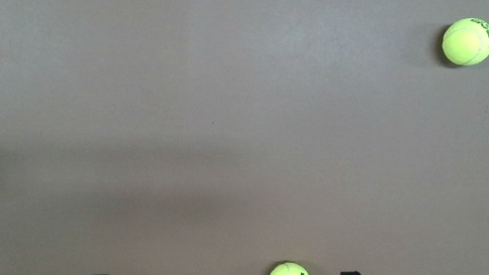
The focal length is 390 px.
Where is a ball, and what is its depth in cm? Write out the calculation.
Position in the image: (469, 38)
Edges: (458, 21), (478, 61)
Size in the image = sqrt((478 - 458)^2 + (61 - 21)^2) = 45 px
Physical size ≈ 6.3 cm
Distance = focal length * physical size / size in the image = 390 * 6.3 / 45 = 54.6 cm
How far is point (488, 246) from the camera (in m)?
0.64
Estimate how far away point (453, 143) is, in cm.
61.9
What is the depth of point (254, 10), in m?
0.59
